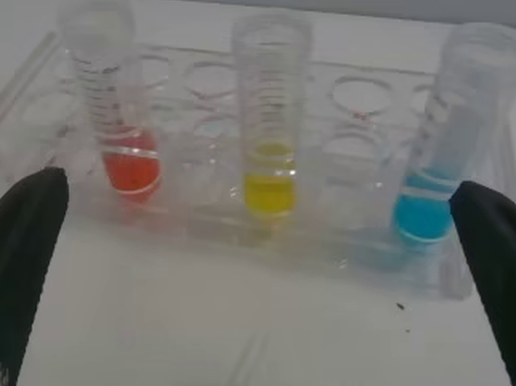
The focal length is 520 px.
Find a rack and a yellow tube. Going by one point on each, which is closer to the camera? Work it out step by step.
Rack: at (186, 88), depth ≈ 25.7 cm
Yellow tube: at (271, 122), depth ≈ 23.2 cm
Depths: 23.2 < 25.7
Closer to the camera: yellow tube
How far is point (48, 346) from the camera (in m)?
0.260
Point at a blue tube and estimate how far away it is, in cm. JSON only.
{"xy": [452, 136], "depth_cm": 19.9}
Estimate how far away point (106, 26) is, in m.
0.204
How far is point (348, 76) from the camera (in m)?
0.369
